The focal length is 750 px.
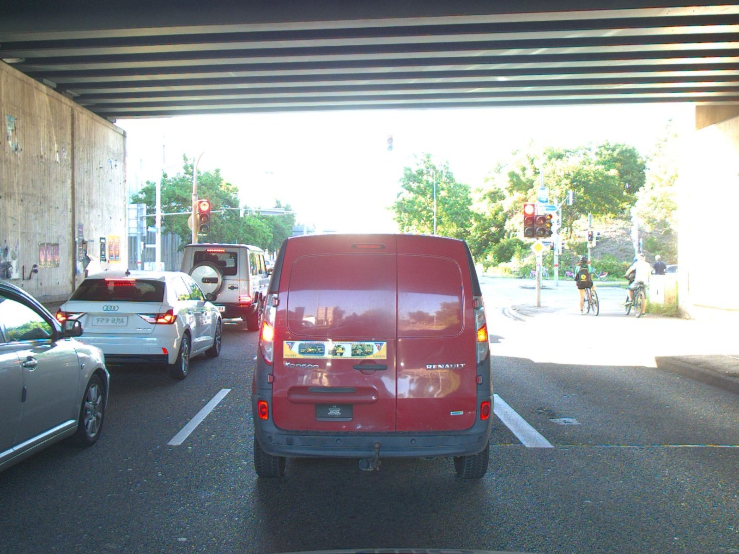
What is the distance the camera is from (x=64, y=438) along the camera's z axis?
5.92 meters

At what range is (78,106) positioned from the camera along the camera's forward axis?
16.7 meters

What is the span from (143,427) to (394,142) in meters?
20.2

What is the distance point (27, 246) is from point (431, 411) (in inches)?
452

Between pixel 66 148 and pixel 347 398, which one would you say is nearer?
pixel 347 398

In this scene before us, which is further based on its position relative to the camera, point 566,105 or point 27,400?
point 566,105

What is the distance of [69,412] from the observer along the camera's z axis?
579 centimetres

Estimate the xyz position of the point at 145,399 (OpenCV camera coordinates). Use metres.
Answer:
(-2.60, 1.36, 8.68)

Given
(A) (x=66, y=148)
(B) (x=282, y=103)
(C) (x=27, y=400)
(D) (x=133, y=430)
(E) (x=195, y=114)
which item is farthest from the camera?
(E) (x=195, y=114)

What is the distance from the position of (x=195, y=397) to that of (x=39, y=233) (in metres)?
7.53

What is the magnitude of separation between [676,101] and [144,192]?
6385cm

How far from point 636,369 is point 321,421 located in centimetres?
797

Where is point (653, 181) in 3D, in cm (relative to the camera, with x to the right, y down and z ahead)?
(2058, -663, 5381)

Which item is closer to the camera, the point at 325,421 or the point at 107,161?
the point at 325,421

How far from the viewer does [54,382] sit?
17.9ft

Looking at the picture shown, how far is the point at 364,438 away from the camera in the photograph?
16.4 ft

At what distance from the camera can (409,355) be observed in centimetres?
506

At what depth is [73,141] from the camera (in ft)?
54.0

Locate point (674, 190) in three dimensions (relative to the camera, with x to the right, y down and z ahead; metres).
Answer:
(7.69, -2.07, 18.70)

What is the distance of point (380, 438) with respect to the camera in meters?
4.88

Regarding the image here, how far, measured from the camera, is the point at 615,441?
22.5 ft

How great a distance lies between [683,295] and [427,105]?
8.33 m

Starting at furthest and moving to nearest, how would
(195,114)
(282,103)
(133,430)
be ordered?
(195,114) → (282,103) → (133,430)
